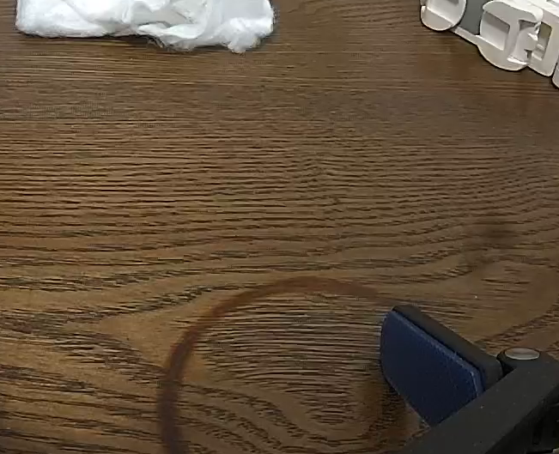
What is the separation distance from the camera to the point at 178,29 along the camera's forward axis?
0.256 m

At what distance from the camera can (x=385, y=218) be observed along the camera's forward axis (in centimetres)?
19.8

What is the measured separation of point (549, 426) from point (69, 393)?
0.346 ft

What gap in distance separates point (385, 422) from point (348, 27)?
20.5cm

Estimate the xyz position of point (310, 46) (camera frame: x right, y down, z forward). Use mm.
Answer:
(15, -80, 277)

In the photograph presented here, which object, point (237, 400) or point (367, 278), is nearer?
point (237, 400)

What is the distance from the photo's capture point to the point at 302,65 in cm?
26.4

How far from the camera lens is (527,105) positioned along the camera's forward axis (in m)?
0.259

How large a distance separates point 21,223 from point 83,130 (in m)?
0.050

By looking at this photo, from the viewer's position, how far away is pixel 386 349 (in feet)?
0.447

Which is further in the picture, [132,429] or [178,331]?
[178,331]

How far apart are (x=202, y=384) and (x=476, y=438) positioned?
0.288ft

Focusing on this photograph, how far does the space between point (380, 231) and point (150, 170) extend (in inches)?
3.00

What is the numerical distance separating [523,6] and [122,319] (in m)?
0.220

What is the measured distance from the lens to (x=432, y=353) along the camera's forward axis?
110 millimetres

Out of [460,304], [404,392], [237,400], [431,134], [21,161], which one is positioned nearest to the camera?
[404,392]

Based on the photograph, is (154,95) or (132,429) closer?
(132,429)

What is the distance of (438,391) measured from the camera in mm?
107

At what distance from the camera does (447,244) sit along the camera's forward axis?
192mm

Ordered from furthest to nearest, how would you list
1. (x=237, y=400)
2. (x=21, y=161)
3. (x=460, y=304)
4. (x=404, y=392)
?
(x=21, y=161) > (x=460, y=304) > (x=237, y=400) > (x=404, y=392)

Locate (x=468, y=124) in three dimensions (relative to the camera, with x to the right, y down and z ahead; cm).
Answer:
(7.5, -3.8, 24.2)

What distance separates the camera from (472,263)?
0.188 meters

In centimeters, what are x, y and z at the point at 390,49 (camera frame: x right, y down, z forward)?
(5.2, -8.0, 28.3)
